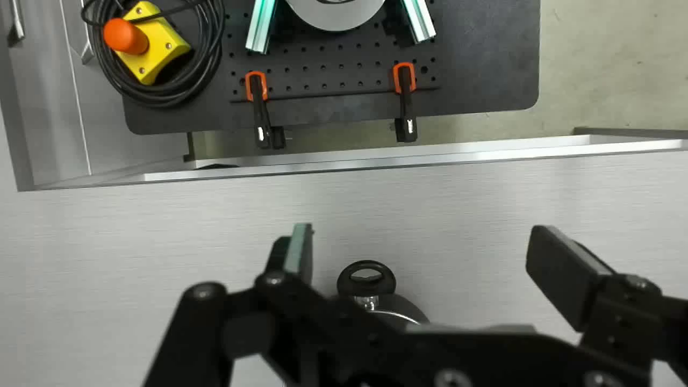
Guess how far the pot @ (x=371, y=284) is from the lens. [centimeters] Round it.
Depth: 55cm.
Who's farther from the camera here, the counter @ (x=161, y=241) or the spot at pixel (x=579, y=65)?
The spot at pixel (x=579, y=65) is the farther one.
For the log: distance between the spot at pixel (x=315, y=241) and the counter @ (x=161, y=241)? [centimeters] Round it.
Around 26cm.
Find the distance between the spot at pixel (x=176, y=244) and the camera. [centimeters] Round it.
Somewhere near 66cm.
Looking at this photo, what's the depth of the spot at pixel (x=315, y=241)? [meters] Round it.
0.66m or so.
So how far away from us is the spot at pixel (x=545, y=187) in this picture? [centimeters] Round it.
It's roughly 63cm from the lens.
